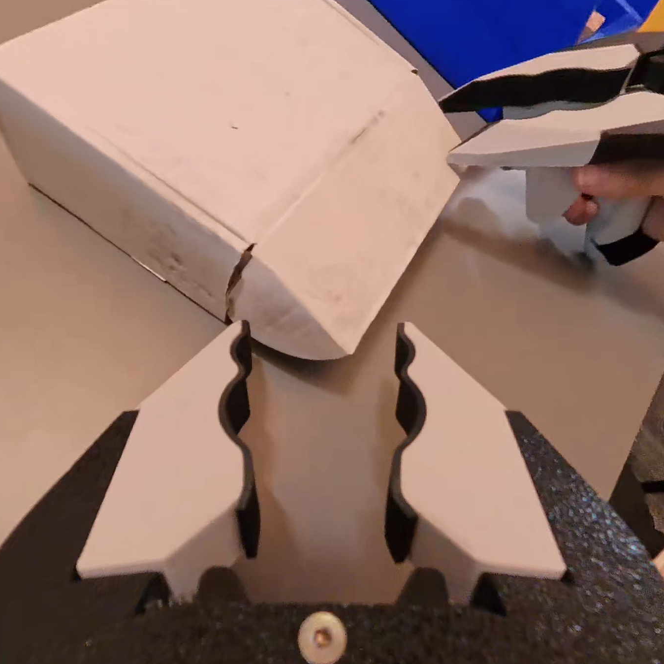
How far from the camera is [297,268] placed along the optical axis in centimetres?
14.3

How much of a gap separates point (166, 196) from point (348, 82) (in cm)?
10.8

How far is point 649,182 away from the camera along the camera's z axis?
21.1cm

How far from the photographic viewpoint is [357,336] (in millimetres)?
151

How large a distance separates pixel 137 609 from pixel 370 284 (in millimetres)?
130

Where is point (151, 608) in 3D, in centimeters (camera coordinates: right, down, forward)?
(-2.7, 4.1, 5.5)

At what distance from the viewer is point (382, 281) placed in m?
0.16

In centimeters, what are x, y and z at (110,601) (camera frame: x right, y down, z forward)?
(-3.2, 3.9, 5.4)

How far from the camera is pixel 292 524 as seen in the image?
0.15 m

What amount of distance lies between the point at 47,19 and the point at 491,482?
0.29 m

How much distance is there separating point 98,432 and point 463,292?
0.657ft

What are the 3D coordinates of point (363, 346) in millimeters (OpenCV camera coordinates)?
(16, 9, 199)

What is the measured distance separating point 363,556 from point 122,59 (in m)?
0.21

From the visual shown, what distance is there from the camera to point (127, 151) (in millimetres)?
134

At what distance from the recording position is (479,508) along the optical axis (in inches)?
2.71

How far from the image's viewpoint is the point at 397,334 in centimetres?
12.9

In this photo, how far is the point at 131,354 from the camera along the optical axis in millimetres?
158

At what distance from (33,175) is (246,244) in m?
0.10
